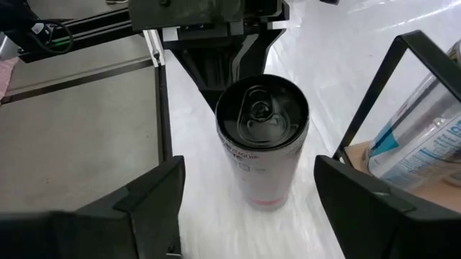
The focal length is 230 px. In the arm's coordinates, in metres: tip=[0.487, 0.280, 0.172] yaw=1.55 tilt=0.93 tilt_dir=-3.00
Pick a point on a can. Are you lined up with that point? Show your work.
Can: at (261, 114)
Going straight down, the gripper lands at: (272, 228)
Gap right in the picture ≈ 0.006 m, after correcting for the viewing angle (in raw pixels, the point is left of the landing spot)
Gap up in the picture ≈ 0.039 m
Picture right, in the arm's axes = (cos(yaw), sin(yaw)) = (cos(1.55), sin(1.55)) = (0.021, 1.000)
Picture up, in the arm's axes = (-sin(yaw), cos(yaw)) = (-1.000, 0.021)
Move = gap right · picture right + gap up · picture up = 0.006 · (0.021, 1.000) + 0.039 · (-1.000, 0.021) = (-0.039, 0.007) m
New position = tip + move = (0.487, 0.280) + (-0.039, 0.007) = (0.448, 0.287) m
Length of the move = √((-0.039)² + 0.007²) = 0.040 m
Lined up (within 0.02 m)? 0.040 ≥ 0.02, so no
